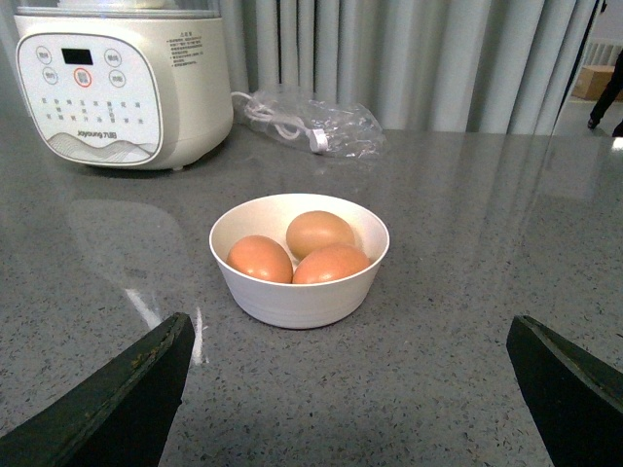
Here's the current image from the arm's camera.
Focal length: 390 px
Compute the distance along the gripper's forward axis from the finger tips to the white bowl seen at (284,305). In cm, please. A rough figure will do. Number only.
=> 10
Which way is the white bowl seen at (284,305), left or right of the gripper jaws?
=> left
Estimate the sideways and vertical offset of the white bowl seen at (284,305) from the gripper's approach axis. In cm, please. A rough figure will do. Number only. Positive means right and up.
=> [-2, -8]
